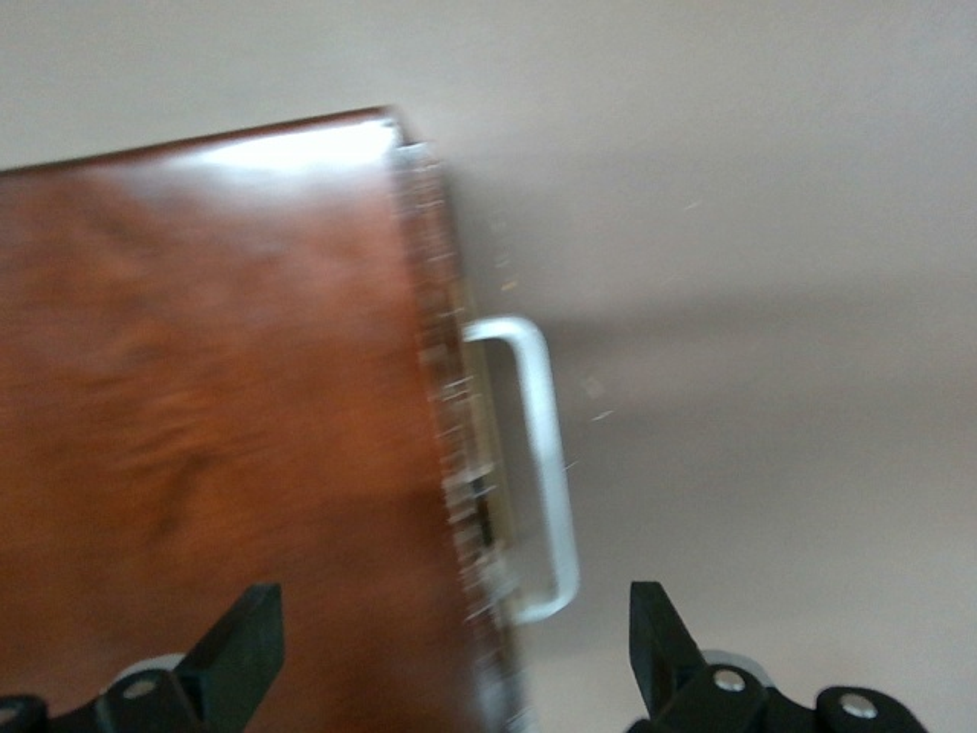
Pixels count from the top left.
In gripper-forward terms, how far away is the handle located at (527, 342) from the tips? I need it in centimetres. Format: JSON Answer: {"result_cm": 13}
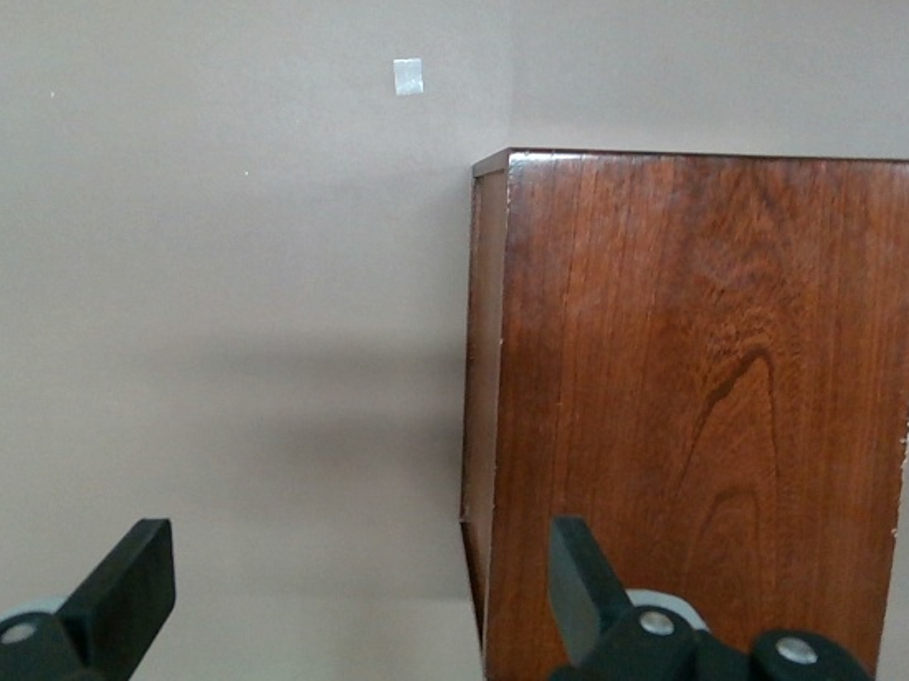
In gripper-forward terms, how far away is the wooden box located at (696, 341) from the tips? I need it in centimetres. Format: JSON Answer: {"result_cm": 22}
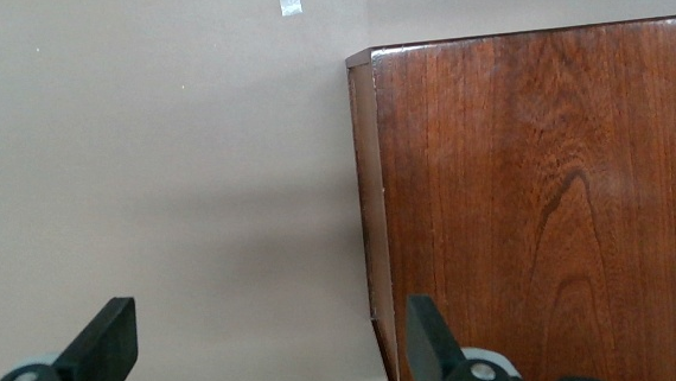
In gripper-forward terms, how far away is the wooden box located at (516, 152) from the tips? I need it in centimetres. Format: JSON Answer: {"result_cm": 20}
